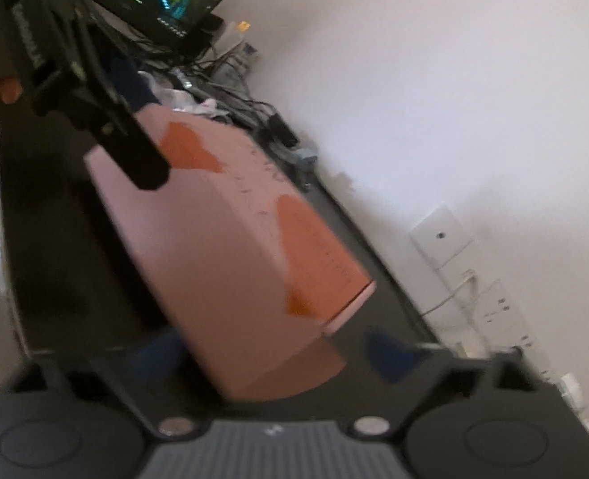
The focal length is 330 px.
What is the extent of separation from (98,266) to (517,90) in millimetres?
685

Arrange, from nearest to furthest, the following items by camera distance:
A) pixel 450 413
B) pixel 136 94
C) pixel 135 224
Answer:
pixel 450 413 → pixel 135 224 → pixel 136 94

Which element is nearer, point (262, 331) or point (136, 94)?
point (262, 331)

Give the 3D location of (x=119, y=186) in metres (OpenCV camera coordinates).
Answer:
(-0.097, -0.031, 0.165)

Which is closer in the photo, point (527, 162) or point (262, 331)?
point (262, 331)

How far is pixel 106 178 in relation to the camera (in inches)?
6.59

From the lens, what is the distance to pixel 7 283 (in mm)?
102

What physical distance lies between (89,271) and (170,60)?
0.602m

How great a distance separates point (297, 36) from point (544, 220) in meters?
0.662

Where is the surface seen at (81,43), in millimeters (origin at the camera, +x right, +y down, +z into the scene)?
(-79, -76, 90)

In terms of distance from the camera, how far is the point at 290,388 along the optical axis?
155 millimetres

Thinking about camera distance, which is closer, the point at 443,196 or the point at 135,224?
the point at 135,224

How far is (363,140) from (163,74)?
1.260ft

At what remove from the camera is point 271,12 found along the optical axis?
72.5 cm

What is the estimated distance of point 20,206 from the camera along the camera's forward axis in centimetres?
12.9

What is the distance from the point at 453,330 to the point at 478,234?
17.3cm

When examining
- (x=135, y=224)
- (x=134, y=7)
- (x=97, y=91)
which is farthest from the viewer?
(x=134, y=7)

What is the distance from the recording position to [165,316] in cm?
16.1

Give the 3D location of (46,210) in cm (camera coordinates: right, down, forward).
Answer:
(-13.4, -1.7, 14.2)

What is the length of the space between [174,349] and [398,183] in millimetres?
552

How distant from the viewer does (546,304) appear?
0.445 metres

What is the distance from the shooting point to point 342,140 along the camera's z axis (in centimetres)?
63.8

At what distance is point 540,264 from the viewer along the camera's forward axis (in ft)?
1.499
